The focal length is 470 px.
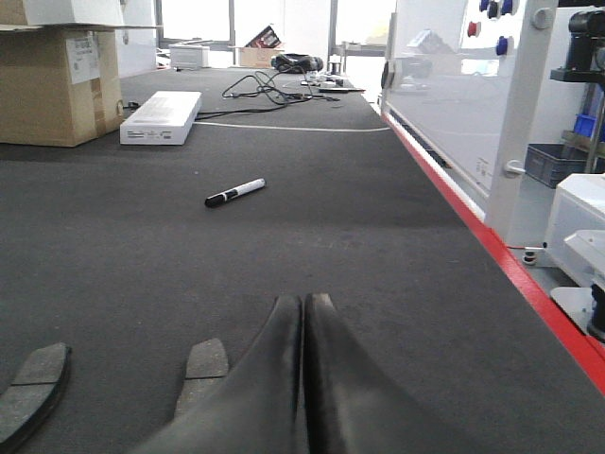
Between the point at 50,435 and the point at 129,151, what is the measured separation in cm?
78.7

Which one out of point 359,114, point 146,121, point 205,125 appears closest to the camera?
point 146,121

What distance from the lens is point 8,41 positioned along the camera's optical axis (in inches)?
37.23

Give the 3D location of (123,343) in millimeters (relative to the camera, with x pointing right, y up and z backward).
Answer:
(-160, -116, -412)

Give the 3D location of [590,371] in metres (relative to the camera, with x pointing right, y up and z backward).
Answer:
(0.246, -0.138, -0.407)

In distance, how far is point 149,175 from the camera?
0.874 m

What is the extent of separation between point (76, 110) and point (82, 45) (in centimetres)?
14.3

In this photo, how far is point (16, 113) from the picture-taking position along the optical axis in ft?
3.298

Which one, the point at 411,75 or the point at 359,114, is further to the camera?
the point at 359,114

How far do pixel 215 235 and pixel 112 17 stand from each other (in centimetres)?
66.6

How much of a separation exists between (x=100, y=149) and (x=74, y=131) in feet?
0.217

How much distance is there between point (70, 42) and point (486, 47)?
2.679 ft

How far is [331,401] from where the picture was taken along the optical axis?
0.077 m

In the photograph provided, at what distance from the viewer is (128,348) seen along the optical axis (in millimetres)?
407

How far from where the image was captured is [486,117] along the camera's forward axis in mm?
759

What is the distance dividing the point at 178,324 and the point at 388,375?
199 millimetres

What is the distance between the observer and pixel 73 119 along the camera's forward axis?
101.2 cm

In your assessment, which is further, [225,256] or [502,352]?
[225,256]

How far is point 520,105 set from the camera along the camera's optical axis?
63.4 centimetres

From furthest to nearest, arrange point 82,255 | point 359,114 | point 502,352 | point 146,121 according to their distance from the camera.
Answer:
point 359,114
point 146,121
point 82,255
point 502,352

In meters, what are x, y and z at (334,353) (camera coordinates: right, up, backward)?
(0.006, -0.028, -0.092)

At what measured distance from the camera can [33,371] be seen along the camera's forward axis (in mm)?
363
